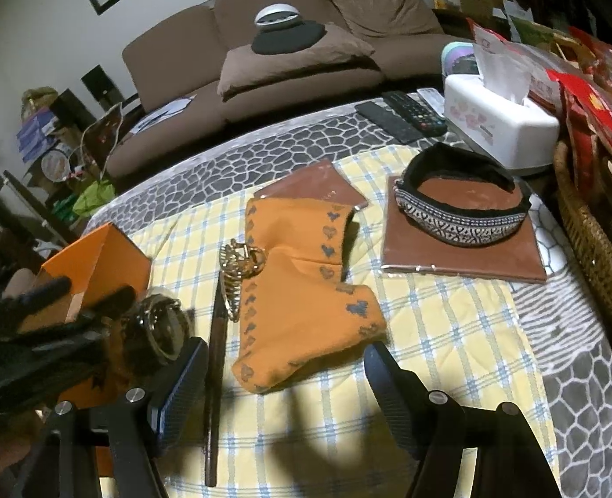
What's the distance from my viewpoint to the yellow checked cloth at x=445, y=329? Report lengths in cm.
19.4cm
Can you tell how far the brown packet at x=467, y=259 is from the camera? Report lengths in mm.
222mm
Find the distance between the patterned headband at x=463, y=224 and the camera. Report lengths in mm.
213mm
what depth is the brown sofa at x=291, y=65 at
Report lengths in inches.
29.7in
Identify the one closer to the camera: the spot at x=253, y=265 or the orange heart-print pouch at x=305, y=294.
the orange heart-print pouch at x=305, y=294
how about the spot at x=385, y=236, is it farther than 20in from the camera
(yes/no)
no
